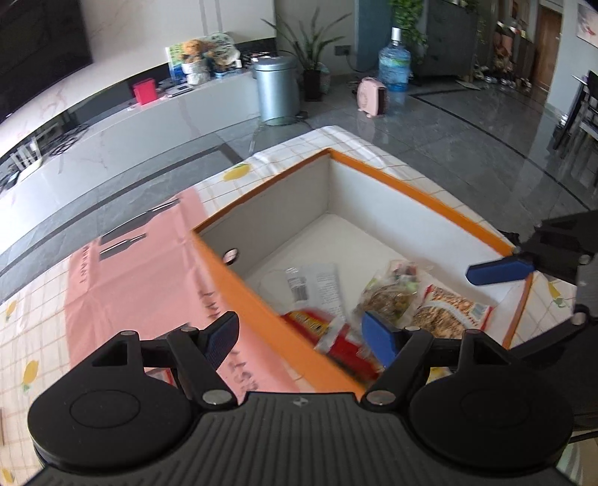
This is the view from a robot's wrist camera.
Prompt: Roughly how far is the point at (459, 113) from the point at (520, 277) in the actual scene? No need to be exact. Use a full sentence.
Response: The direct distance between the point at (459, 113) and the point at (520, 277) works out to 223 centimeters.

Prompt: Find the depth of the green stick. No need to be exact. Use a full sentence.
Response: I can't find the green stick in this picture.

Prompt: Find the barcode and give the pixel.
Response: (300, 292)

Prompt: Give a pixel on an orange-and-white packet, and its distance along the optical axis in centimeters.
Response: (452, 306), 25 centimeters

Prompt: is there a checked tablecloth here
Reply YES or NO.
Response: YES

